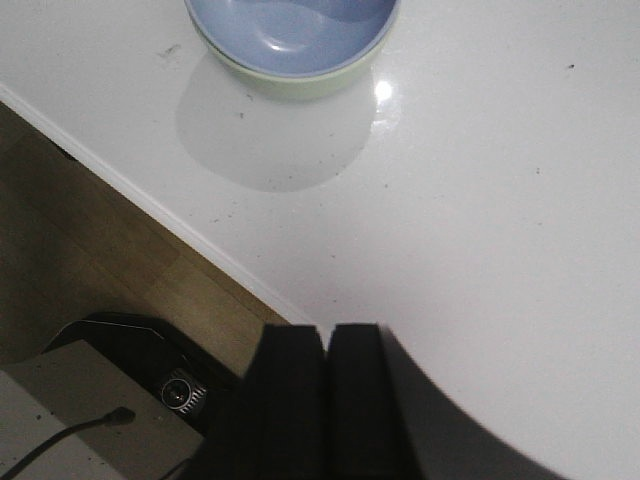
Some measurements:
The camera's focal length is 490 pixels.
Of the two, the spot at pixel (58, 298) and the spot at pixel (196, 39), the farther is the spot at pixel (58, 298).
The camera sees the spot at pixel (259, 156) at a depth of 13.4in.
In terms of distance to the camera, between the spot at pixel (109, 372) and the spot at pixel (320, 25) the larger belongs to the spot at pixel (109, 372).
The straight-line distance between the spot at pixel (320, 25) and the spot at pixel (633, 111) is 9.1in.
